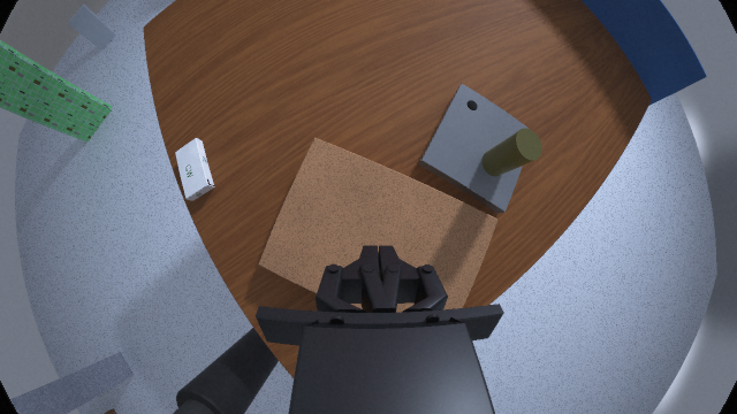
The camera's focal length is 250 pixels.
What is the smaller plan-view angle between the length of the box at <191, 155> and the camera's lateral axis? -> 64 deg
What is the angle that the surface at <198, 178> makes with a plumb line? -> 89 deg
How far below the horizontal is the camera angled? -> 85 deg
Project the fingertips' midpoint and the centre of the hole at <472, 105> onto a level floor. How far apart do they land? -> 7 in
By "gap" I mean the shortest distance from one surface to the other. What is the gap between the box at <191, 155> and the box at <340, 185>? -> 4 in
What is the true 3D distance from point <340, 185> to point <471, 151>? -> 5 in
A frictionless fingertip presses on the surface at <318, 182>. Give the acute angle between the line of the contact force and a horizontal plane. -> 90 deg
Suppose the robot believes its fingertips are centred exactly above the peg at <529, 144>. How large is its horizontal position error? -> 6 in
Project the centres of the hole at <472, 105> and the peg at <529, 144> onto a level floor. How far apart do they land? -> 3 in
